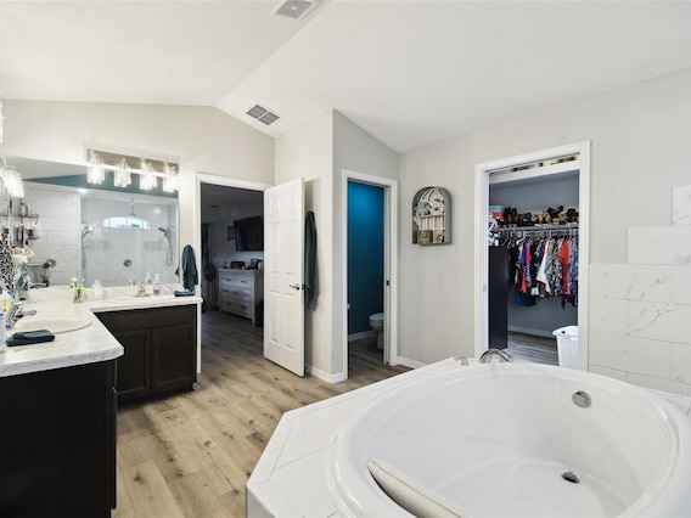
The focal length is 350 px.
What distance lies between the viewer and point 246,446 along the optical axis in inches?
86.6

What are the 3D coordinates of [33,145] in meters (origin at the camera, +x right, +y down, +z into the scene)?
(-2.49, -0.91, 2.62)

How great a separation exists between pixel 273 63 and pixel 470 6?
1.52 m

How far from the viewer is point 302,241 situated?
11.2 ft

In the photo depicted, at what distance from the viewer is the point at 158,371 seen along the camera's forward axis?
2.78 meters

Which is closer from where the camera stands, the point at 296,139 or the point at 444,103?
the point at 444,103

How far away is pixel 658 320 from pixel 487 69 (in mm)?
2013

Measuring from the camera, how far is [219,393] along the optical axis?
2993mm

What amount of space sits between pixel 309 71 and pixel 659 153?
8.24 feet

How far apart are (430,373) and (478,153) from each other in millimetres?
2243

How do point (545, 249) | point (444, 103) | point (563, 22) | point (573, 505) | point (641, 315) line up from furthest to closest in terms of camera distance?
point (545, 249), point (444, 103), point (641, 315), point (563, 22), point (573, 505)

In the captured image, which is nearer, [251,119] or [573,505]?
[573,505]

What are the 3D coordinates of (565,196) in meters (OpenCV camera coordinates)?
(3.11, -0.89, 5.08)

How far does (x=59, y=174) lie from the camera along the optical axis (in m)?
2.75

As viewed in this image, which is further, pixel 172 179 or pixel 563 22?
pixel 172 179

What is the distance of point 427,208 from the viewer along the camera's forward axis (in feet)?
11.7

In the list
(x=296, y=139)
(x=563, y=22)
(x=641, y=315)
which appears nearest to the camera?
(x=563, y=22)

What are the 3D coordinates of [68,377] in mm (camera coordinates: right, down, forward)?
(-1129, 483, 1348)

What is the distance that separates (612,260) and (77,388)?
3227 mm

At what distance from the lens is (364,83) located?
2.83m

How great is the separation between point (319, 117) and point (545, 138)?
198 centimetres

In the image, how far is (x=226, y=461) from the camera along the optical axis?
2039mm

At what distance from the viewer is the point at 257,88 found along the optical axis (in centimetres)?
318
